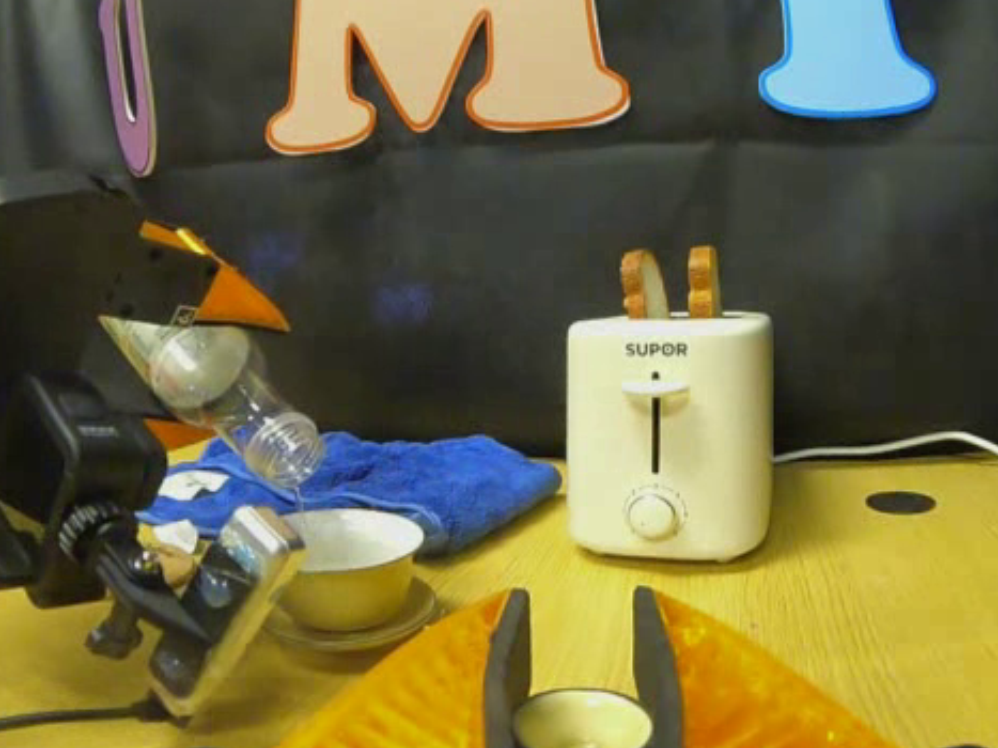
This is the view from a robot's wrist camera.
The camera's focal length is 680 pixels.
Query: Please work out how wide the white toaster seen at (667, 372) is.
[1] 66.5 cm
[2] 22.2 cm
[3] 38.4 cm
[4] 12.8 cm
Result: [4]
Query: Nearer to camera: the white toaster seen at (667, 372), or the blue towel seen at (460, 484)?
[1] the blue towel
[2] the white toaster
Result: [2]
